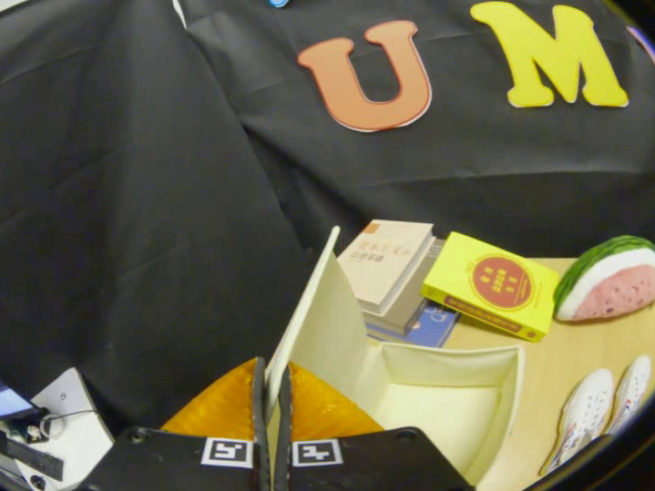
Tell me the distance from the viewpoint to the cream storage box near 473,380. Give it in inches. 14.1 inches.
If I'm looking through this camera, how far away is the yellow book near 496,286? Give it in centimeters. Its depth is about 47.7 centimeters.
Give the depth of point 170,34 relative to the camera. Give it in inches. Point 170,34 sits about 22.2 inches away.
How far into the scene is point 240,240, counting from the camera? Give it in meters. Approximately 0.861 meters.
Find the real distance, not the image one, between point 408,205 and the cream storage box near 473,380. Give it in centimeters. approx 57.4 centimeters
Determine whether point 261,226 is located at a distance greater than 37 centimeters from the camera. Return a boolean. true
